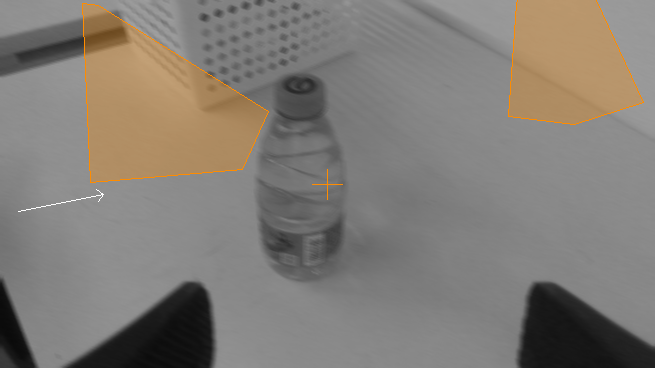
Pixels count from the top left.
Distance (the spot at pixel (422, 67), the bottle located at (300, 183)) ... 0.39 m
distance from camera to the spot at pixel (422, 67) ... 0.67 m
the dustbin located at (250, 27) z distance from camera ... 0.55 m
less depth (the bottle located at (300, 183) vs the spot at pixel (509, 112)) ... The bottle located at (300, 183)
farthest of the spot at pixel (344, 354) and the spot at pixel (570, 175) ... The spot at pixel (570, 175)
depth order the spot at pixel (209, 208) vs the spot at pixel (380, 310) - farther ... The spot at pixel (209, 208)
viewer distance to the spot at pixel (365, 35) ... 0.73 m
